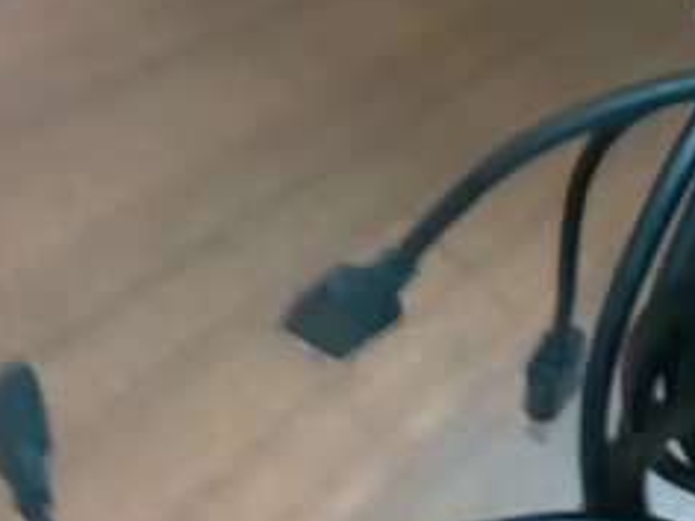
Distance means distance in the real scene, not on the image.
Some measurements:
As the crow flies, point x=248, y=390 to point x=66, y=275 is 10.9 centimeters.
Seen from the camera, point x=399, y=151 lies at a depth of 57.2 centimeters.
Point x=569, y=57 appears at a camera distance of 64.9 centimeters.
